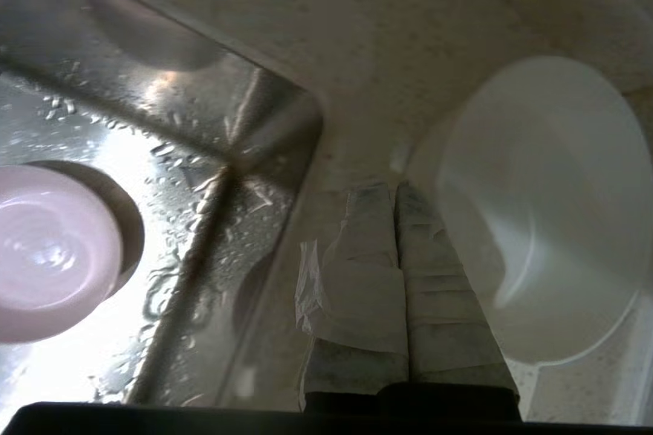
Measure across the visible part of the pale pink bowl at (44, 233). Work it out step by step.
True size: about 13.2 cm
Opposite edges: (44, 168), (44, 339)
Size in the image = 339 - 168 = 171 px
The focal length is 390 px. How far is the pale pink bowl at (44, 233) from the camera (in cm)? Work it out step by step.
Distance = focal length * true size / size in the image = 390 * 13.2 / 171 = 30.1 cm
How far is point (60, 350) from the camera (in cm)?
30.7
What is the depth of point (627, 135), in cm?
18.6
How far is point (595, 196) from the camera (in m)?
0.20
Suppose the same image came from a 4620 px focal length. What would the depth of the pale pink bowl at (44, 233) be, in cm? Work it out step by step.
Distance = focal length * true size / size in the image = 4620 * 13.2 / 171 = 356.6 cm
